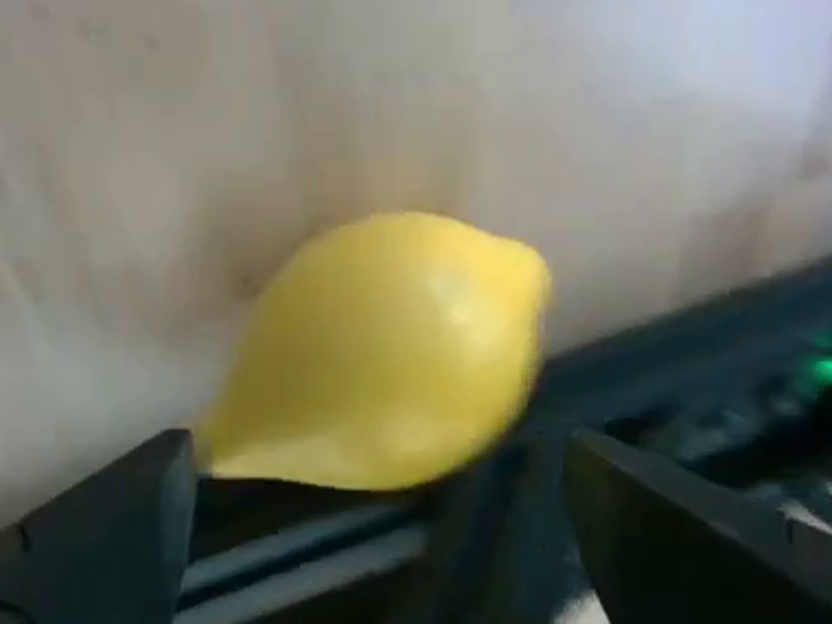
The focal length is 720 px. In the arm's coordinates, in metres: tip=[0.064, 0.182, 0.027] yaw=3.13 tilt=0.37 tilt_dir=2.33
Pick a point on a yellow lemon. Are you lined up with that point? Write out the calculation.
Yellow lemon: pixel (379, 353)
Spot straight below the gripper: (394, 446)
Error right in the picture ≈ -0.001 m
Error up in the picture ≈ 0.013 m
Picture right, in the arm's axes = (cos(yaw), sin(yaw)) = (cos(3.13), sin(3.13)) = (-1.000, 0.012)
Picture up, in the arm's axes = (-sin(yaw), cos(yaw)) = (-0.012, -1.000)
Move = error right × picture right + error up × picture up = -0.001 × (-1.000, 0.012) + 0.013 × (-0.012, -1.000) = (0.001, -0.013) m
Goal = tip + move = (0.064, 0.182) + (0.001, -0.013) = (0.065, 0.169) m
Distance to move = √(0.001² + (-0.013)²) = 0.013 m
Lined up (within 0.02 m)? 0.013 < 0.02, so yes
